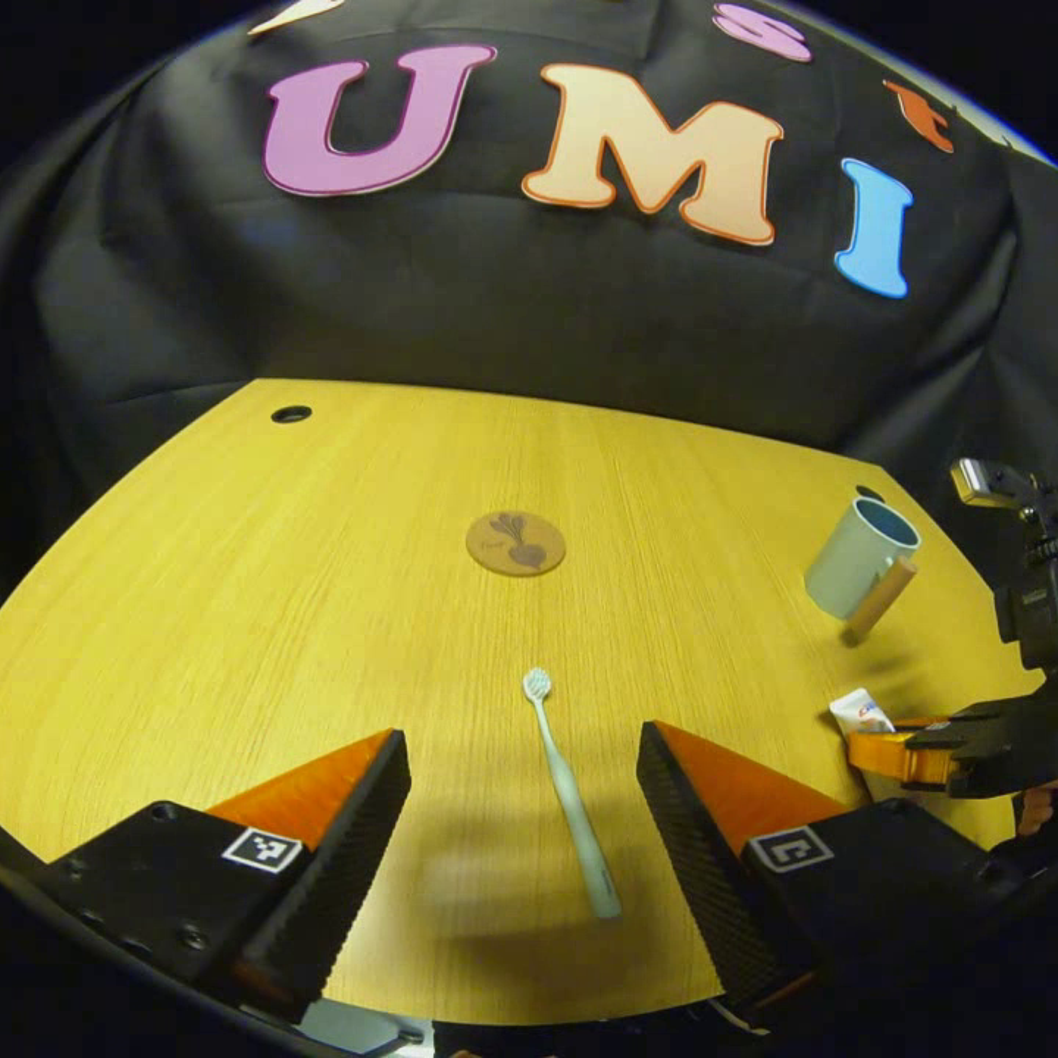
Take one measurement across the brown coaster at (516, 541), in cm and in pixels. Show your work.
Real size ≈ 8.4 cm
Edges: (466, 543), (565, 543)
Size in the image = 565 − 466 = 99 px
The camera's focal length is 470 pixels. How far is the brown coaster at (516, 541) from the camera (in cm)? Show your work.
Distance from the camera = focal length × real size ÷ size in the image = 470 × 8.4 ÷ 99 = 39.9 cm
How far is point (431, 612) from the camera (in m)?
0.326
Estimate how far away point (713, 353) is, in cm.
59.6
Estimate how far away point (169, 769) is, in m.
0.182
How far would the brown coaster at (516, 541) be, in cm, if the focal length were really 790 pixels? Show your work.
Distance from the camera = focal length × real size ÷ size in the image = 790 × 8.4 ÷ 99 = 67.0 cm
